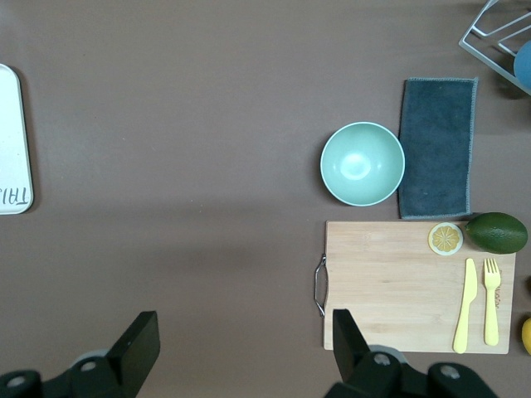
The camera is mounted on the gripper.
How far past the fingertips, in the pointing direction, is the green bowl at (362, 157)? Approximately 0.393 metres.
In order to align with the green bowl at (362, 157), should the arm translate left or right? I'm going with right.
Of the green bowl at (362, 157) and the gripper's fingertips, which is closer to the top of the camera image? The green bowl at (362, 157) is closer to the top edge than the gripper's fingertips.
